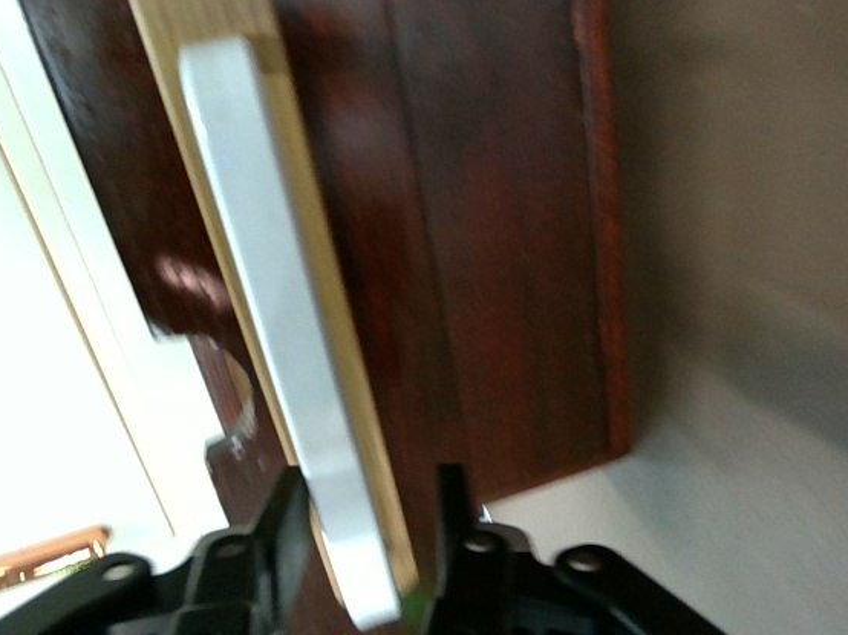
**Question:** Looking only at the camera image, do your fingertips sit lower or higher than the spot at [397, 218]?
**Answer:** lower

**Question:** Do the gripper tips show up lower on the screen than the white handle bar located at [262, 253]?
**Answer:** yes

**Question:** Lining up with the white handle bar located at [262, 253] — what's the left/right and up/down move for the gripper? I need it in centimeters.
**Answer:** 1.4cm left, 6.6cm up

